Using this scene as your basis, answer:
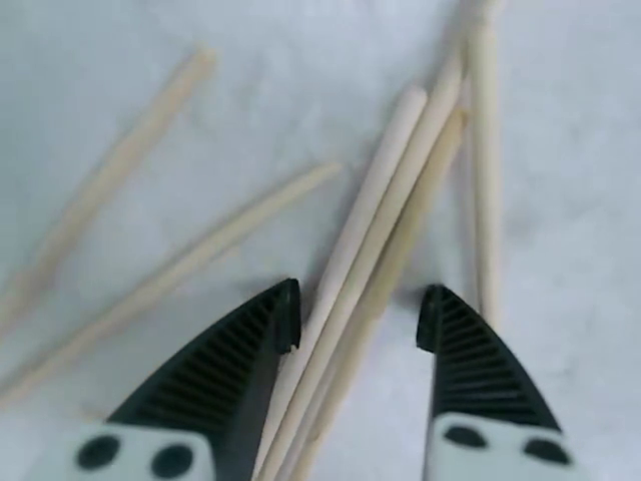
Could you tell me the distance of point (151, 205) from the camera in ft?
0.408

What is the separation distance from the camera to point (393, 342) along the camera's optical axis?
0.137 metres

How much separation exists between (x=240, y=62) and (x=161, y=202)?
4.3 centimetres

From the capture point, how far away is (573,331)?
0.429 ft

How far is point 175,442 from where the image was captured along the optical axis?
3.02 inches

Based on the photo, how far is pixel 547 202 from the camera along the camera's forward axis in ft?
0.383

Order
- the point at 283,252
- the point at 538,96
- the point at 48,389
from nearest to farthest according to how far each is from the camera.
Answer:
the point at 538,96 → the point at 283,252 → the point at 48,389

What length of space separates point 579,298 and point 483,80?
6.7 cm

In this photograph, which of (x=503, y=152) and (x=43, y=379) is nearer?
(x=503, y=152)

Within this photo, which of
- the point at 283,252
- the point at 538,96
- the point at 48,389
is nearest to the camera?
the point at 538,96

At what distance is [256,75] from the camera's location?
0.109 m

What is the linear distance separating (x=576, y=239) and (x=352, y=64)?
0.074 metres

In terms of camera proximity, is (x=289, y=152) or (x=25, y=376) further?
(x=25, y=376)

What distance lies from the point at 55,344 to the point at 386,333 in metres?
0.104

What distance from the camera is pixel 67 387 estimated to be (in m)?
0.152

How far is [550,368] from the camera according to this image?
136 mm

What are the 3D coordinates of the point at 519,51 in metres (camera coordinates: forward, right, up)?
(0.104, 0.046, 0.041)

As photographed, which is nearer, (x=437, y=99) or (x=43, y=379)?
(x=437, y=99)

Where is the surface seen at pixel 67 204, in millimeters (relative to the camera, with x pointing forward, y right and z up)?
(126, -68, 8)

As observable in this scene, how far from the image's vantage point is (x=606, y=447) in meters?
0.147

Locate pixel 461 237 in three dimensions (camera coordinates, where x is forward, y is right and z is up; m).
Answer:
(0.123, 0.039, -0.001)

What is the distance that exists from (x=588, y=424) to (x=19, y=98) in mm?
189

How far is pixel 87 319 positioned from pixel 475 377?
0.113 meters
